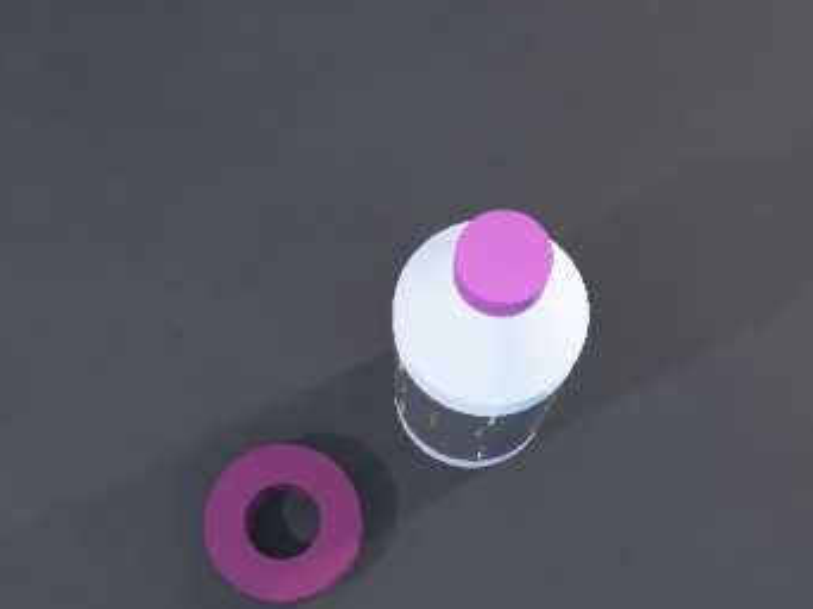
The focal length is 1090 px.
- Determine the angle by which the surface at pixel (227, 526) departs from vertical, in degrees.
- 90 degrees.
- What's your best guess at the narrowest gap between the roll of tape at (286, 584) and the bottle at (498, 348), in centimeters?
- 3.4 cm.
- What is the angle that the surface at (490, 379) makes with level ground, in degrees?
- 58 degrees.
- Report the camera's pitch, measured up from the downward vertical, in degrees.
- 19 degrees.
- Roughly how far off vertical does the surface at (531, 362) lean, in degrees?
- 32 degrees.
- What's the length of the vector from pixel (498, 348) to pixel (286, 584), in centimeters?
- 15.6 cm.
